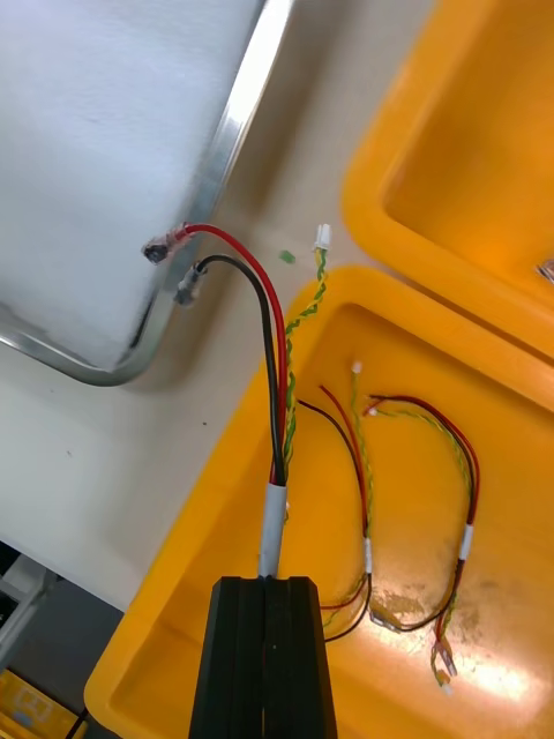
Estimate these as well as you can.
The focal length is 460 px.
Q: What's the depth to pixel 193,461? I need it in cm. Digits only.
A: 28.8
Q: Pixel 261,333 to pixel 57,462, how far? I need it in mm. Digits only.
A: 169
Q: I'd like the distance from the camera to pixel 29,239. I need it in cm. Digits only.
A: 25.4
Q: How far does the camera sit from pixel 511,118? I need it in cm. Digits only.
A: 20.6
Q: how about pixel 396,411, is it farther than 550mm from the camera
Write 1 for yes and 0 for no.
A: 0
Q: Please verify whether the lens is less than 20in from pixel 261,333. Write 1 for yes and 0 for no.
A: 1
